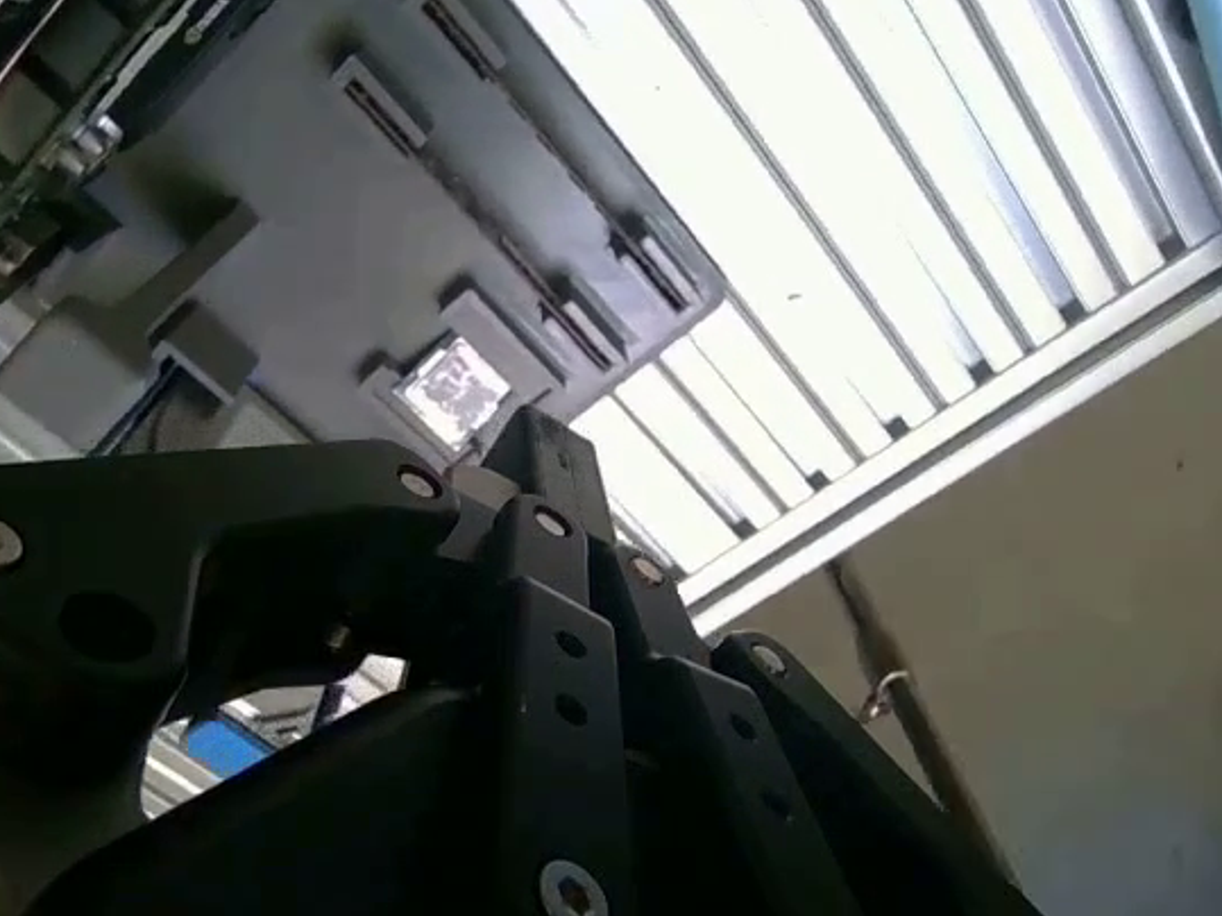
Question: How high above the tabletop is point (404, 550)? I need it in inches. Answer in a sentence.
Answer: Relative to the tabletop, the height of point (404, 550) is 10.0 inches.

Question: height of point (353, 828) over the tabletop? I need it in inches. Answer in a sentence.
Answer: Relative to the tabletop, the height of point (353, 828) is 11.6 inches.

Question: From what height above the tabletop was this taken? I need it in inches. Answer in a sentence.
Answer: The lens's height over the tabletop is 13.4 inches.

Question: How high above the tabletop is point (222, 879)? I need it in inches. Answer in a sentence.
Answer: Point (222, 879) is 11.9 inches above the tabletop.

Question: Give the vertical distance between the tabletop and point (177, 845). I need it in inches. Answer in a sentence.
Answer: Relative to the tabletop, the height of point (177, 845) is 11.9 inches.

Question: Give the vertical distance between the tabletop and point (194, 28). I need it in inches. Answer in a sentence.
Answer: Measured up from the tabletop, point (194, 28) is at 2.8 inches.

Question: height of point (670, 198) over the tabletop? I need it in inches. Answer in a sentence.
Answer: Point (670, 198) is 0.0 inches above the tabletop.

